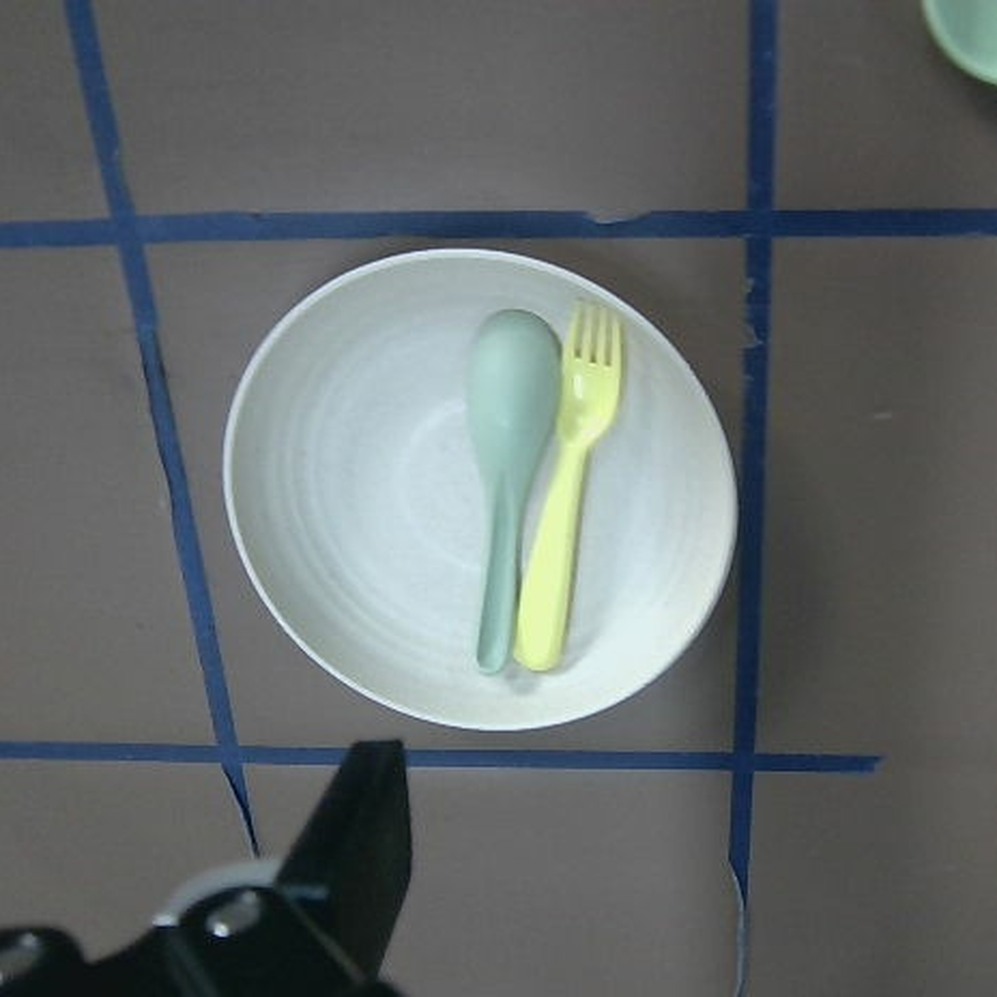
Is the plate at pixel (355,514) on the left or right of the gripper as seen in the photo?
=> left
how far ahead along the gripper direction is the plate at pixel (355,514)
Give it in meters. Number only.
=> 0.254
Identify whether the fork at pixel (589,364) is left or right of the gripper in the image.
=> left
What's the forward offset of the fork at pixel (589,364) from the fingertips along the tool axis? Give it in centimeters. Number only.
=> 23.4
